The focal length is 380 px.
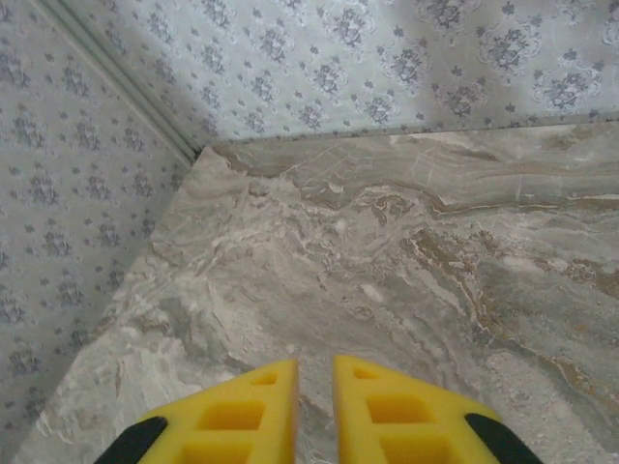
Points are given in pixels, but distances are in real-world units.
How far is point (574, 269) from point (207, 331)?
42.6 cm

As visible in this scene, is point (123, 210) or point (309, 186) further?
point (123, 210)

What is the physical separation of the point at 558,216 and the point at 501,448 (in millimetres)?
413

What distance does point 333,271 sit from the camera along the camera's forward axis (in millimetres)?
472

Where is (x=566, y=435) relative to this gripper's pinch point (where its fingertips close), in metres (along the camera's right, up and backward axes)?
(0.200, -0.125, -0.201)

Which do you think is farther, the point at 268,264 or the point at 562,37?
the point at 268,264

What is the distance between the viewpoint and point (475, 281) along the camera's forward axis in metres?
0.391

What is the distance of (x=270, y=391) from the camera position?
7.3cm

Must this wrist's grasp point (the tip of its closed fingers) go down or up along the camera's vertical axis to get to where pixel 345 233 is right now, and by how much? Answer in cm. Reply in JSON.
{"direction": "up", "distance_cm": 3.4}

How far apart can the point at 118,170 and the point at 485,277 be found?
631 mm

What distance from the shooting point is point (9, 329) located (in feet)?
1.821

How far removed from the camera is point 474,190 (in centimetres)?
45.2

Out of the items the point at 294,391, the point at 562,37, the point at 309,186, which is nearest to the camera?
the point at 294,391

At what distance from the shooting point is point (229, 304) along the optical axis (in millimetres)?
511

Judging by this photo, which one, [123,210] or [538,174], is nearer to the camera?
[538,174]

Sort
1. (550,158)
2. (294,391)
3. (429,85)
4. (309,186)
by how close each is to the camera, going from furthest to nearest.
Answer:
(309,186), (429,85), (550,158), (294,391)

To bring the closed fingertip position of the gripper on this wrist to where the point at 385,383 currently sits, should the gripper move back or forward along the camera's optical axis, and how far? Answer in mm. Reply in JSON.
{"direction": "back", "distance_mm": 18}

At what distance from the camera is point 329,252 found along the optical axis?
19.29 inches

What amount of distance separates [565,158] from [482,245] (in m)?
0.144

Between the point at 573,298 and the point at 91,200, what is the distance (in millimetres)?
700

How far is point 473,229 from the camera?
1.394 ft

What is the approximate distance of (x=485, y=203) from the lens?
43.7 centimetres

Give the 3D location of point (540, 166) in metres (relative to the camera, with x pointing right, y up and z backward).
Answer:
(0.266, 0.076, -0.434)

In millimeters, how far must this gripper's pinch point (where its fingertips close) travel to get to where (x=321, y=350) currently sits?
340

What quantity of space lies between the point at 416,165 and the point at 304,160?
18.7cm

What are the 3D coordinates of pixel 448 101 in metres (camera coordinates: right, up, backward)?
(0.183, 0.176, -0.501)

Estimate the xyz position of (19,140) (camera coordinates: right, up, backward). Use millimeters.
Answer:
(-430, 136, -552)
